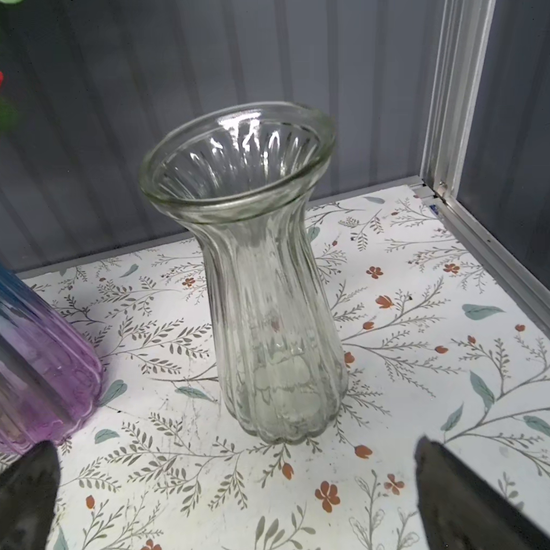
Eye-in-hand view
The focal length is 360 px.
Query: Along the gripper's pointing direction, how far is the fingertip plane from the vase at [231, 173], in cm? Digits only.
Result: 14.8
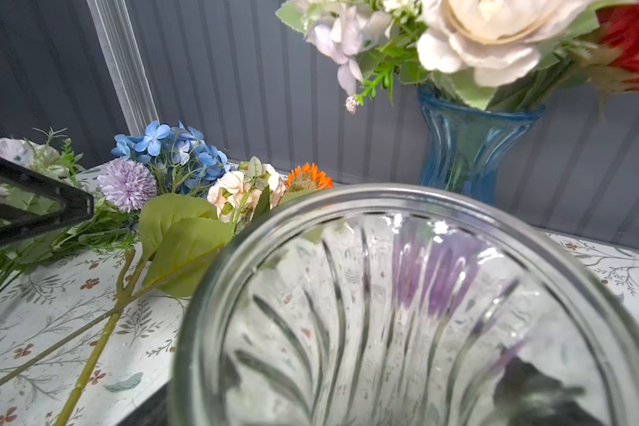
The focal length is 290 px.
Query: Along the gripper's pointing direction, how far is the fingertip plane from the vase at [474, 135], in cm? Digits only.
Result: 14.9
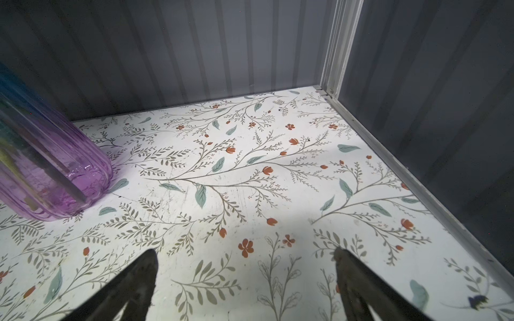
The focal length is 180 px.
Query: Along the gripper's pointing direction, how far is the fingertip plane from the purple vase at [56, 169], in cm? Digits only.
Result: 11.5
